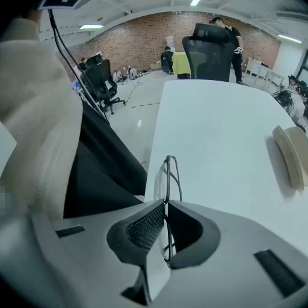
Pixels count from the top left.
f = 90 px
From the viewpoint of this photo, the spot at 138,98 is 1955 mm away.
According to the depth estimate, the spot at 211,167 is 150 mm from the camera.
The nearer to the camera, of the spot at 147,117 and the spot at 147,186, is the spot at 147,186.
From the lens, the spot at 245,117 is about 181 mm away.
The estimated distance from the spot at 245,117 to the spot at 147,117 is 1468 mm.
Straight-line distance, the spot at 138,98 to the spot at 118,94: 911 mm.
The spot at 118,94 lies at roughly 2374 mm from the camera.
